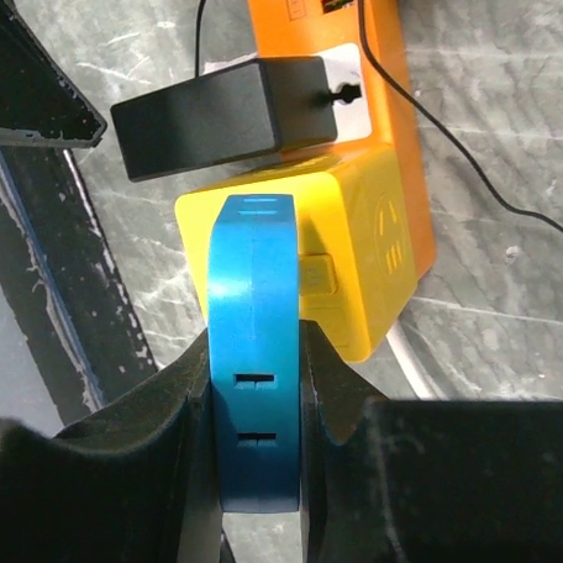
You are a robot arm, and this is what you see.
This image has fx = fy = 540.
If the robot picked up the orange power strip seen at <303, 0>, which way would it have to carry it in the image to reach the black adapter, down or up? Down.
With the yellow cube socket as reference, answer right or left: where is the black adapter in the image? Left.
Relative to the yellow cube socket seen at <346, 185>, how far left/right, up/down and forward/back is the orange power strip seen at <303, 0>, using the camera's directions? A rough figure will do. Left by 0.01 metres; up by 0.07 metres; forward by 0.05 metres.
Does the black adapter measure less than 0.06 metres in width? Yes.
